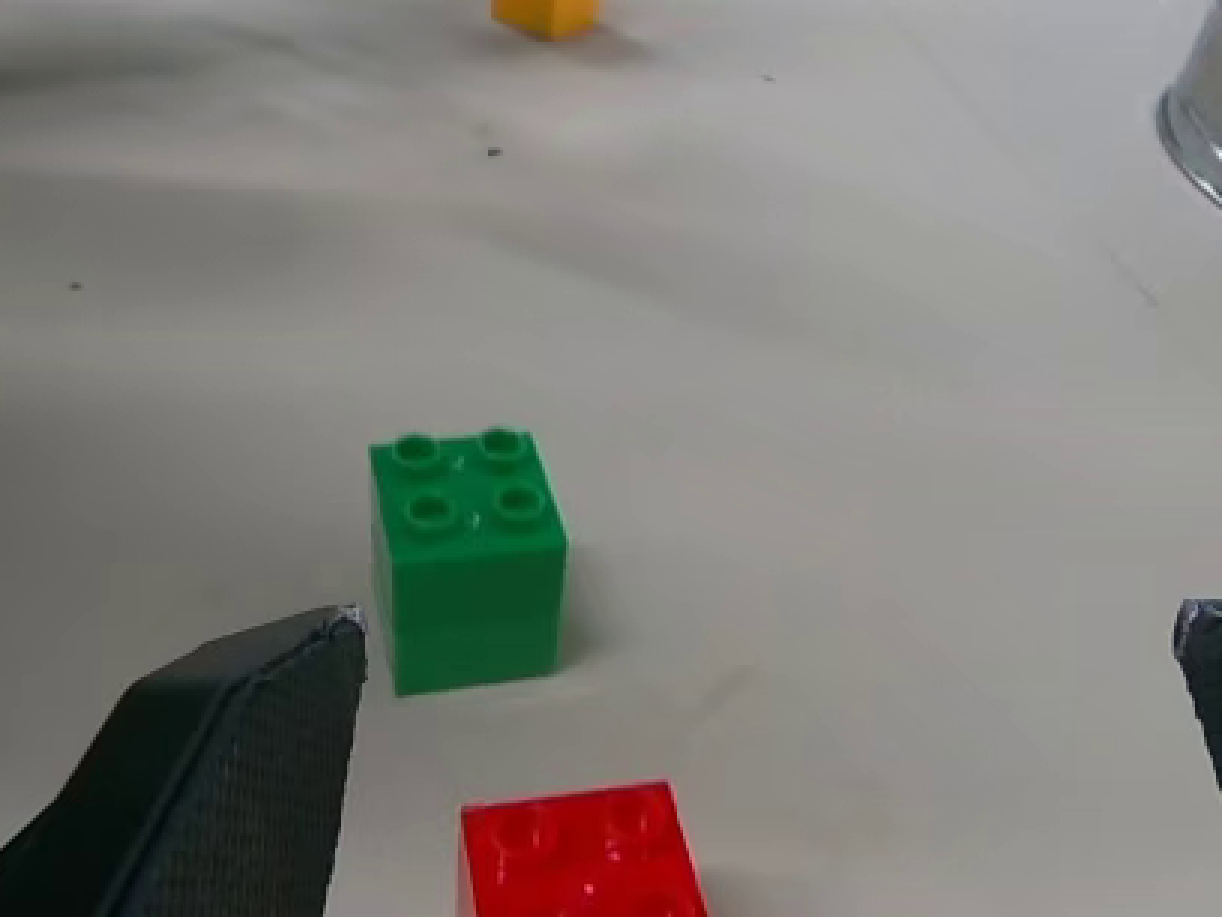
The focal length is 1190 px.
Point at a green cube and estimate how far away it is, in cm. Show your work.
Position in the image: (468, 528)
Endpoints: (462, 438), (479, 683)
Span in the image = √((479 - 462)² + (683 - 438)²) = 246 px
Physical span ≈ 4.6 cm
Distance = focal length × physical span / span in the image = 1190 × 4.6 / 246 = 22.3 cm
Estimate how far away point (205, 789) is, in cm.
6.9
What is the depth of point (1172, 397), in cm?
33.5
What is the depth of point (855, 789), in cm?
22.1
